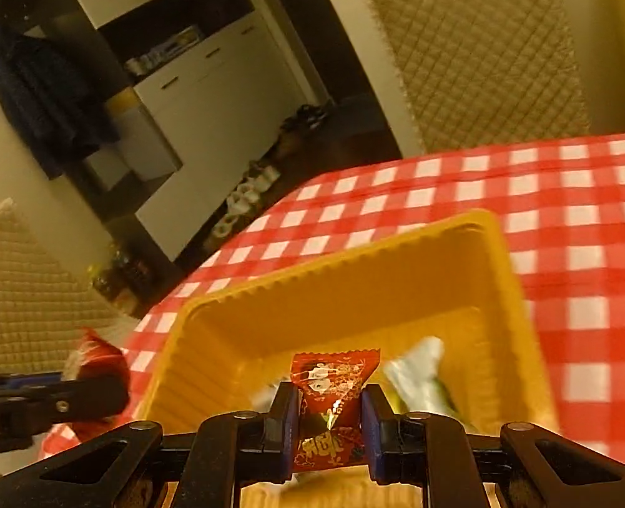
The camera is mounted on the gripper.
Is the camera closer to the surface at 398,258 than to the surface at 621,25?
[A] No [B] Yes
[B] Yes
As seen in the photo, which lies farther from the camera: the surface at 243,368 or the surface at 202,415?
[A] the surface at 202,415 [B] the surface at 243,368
[B] the surface at 243,368
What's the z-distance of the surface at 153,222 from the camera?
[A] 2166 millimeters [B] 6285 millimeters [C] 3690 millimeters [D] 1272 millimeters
[A] 2166 millimeters
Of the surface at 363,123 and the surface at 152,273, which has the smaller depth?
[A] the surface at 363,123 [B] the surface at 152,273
[B] the surface at 152,273
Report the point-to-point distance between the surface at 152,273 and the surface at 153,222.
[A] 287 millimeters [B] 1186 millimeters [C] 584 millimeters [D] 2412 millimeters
[A] 287 millimeters
